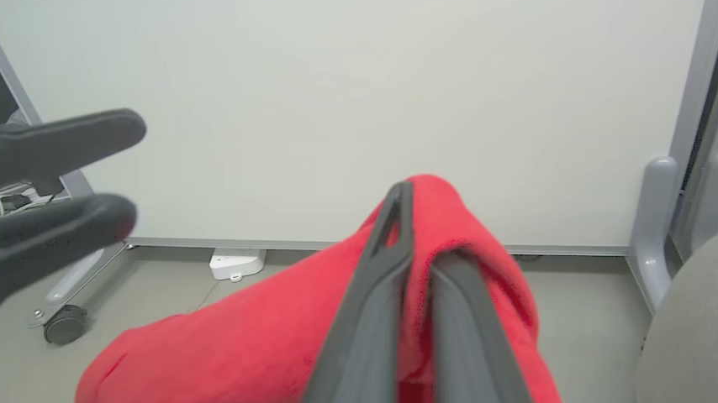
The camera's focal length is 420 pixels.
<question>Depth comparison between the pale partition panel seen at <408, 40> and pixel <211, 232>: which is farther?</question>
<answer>Pixel <211, 232> lies farther out.</answer>
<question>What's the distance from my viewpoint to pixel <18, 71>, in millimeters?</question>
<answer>680 mm from the camera.</answer>
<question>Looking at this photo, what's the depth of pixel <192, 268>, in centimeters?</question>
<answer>Close to 87.5 cm.</answer>
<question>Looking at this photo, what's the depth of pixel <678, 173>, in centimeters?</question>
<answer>50.1 cm, roughly.</answer>
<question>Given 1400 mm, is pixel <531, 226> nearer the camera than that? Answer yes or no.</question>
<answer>Yes.</answer>
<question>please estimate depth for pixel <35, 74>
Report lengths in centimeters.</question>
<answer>Close to 67.4 cm.</answer>
